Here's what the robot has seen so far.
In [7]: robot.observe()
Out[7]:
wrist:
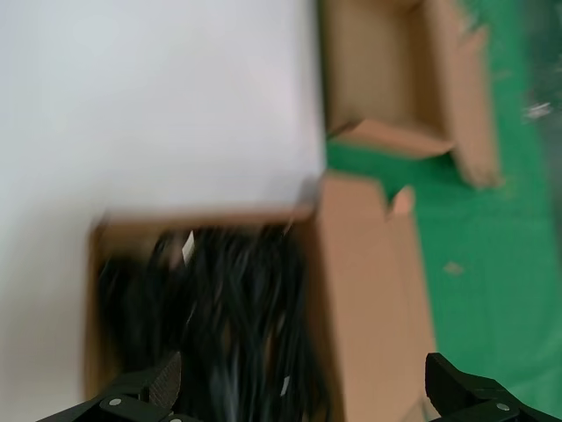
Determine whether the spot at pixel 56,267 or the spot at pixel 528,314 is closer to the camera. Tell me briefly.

Should be the spot at pixel 56,267.

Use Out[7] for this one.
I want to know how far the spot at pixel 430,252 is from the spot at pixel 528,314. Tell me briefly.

Close to 27.0 centimetres.

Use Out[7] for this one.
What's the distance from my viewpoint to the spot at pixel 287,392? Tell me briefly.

Its depth is about 30.9 centimetres.

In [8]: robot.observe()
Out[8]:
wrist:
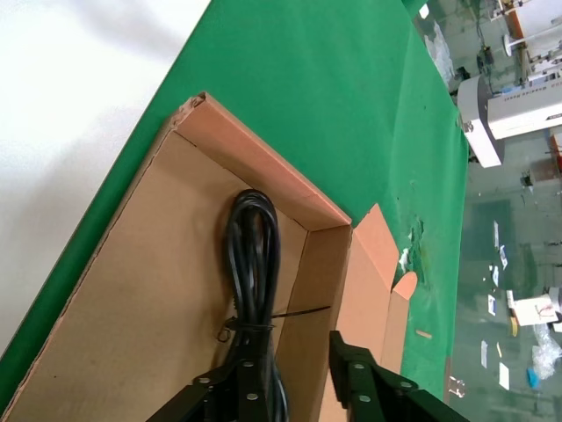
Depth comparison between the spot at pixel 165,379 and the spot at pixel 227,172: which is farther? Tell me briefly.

the spot at pixel 227,172

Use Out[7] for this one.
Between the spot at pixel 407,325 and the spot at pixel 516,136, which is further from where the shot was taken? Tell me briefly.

The spot at pixel 516,136 is the more distant one.

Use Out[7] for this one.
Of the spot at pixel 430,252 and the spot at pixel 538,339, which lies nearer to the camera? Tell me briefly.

Pretty sure it's the spot at pixel 430,252.

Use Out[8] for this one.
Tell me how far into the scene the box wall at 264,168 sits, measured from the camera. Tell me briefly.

The depth is 27.0 centimetres.

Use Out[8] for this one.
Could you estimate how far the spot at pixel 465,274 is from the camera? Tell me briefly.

Close to 267.6 centimetres.

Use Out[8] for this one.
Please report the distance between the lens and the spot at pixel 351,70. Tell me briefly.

Roughly 44.4 centimetres from the viewpoint.

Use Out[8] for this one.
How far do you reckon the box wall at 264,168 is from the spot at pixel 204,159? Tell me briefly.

The distance is about 4.7 centimetres.

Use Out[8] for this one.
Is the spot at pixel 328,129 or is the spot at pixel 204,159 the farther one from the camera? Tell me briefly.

The spot at pixel 328,129, by depth.

